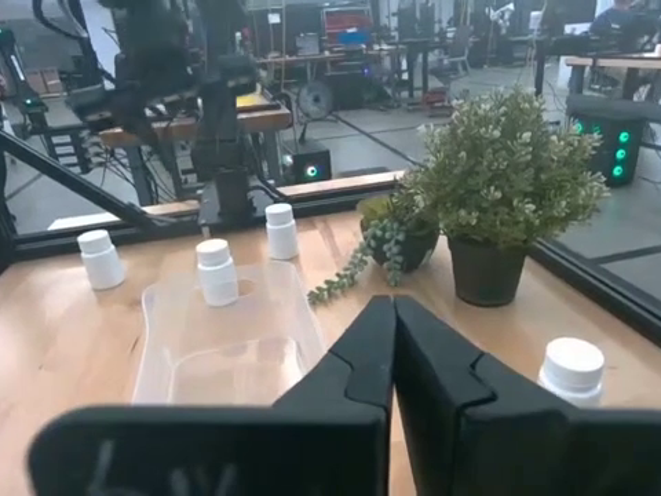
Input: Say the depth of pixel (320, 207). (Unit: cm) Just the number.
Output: 76.8
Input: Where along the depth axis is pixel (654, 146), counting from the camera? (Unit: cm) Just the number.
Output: 321.8
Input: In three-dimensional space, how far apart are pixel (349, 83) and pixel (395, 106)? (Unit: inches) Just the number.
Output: 21.3
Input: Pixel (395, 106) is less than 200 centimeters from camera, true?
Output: No
